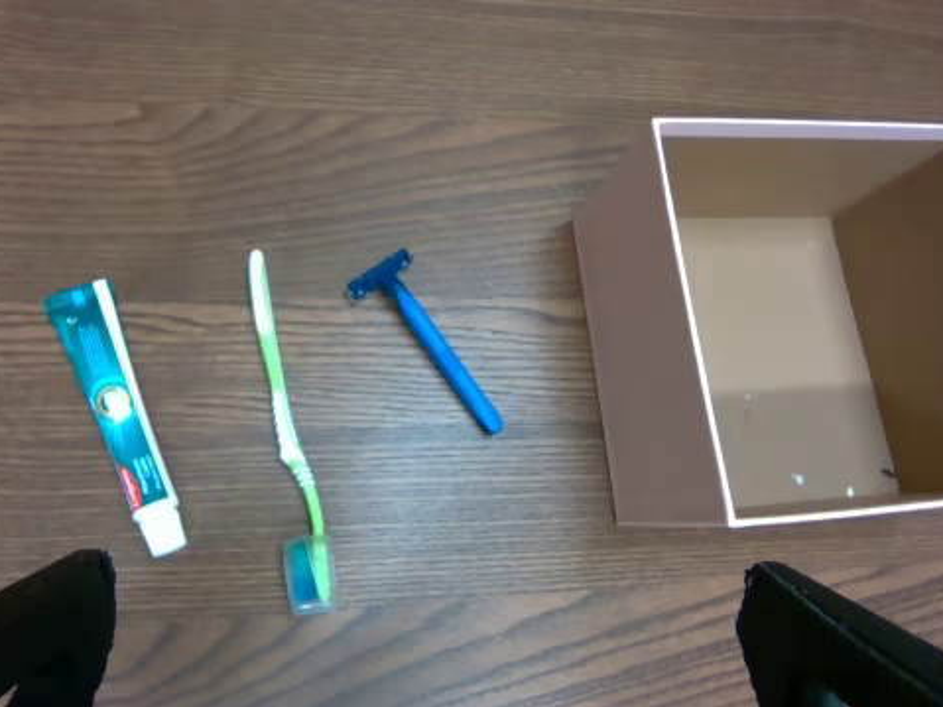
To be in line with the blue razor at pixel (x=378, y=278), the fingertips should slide 0.029 m to the left.
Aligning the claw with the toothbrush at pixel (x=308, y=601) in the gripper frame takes 0.059 m to the left and 0.170 m down.
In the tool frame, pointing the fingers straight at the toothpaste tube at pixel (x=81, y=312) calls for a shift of 0.178 m to the left and 0.050 m down.
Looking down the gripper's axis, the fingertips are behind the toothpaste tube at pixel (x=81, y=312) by 0.230 m.
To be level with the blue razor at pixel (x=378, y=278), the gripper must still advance 0.263 m.
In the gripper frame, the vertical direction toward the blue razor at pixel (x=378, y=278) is down.
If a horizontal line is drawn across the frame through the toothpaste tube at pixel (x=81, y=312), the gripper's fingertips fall below it.
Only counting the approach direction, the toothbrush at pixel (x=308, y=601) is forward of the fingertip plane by 0.154 m.
